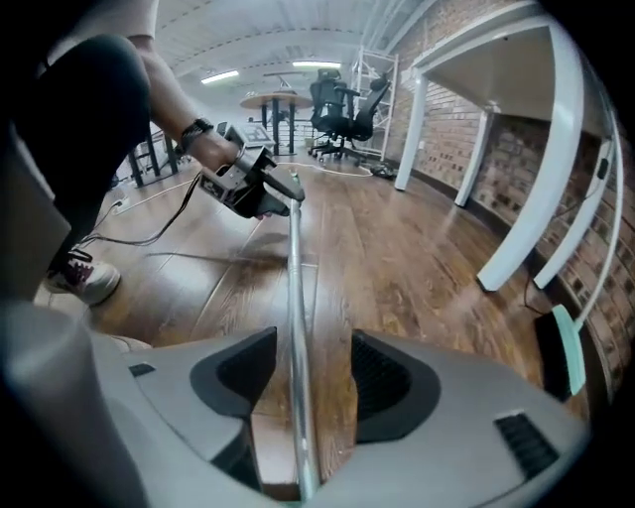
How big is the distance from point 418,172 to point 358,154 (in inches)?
25.23

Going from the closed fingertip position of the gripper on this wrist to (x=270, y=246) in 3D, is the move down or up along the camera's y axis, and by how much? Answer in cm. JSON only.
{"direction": "up", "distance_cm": 6.6}

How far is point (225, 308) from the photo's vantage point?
0.193m

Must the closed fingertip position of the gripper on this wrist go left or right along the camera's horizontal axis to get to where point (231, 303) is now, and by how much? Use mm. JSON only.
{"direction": "left", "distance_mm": 124}

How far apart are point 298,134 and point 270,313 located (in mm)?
5298

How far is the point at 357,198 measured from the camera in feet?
1.868

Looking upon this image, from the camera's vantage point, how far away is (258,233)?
0.340 m

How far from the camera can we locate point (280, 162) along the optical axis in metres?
1.164

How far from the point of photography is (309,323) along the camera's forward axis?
18.9 centimetres

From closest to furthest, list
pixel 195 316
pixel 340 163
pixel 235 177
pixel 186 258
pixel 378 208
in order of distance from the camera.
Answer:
pixel 195 316 < pixel 235 177 < pixel 186 258 < pixel 378 208 < pixel 340 163

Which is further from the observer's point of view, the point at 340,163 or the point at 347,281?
the point at 340,163

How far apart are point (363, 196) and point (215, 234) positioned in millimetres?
555

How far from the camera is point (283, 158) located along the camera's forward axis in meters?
1.394

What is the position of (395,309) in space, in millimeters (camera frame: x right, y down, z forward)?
(121, 89, 213)

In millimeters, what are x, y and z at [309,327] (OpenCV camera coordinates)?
(-13, 100, 185)

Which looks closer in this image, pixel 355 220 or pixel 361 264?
pixel 361 264

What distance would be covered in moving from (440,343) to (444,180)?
1.326 m

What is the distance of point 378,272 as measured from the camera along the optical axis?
0.272m

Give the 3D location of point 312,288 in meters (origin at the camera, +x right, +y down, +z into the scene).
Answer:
(-0.011, 0.057, 0.234)

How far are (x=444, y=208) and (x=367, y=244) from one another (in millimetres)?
676

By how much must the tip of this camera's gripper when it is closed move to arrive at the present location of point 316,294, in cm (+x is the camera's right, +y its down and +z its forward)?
(0.3, 1.2, 12.0)

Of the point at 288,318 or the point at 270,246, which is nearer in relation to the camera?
the point at 288,318

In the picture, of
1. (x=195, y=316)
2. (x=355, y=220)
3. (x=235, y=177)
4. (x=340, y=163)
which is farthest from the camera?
(x=340, y=163)

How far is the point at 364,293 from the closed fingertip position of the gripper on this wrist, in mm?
152

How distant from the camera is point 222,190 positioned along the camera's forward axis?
0.211 meters

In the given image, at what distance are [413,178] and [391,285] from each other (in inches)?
60.29

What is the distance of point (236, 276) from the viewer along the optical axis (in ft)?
0.785
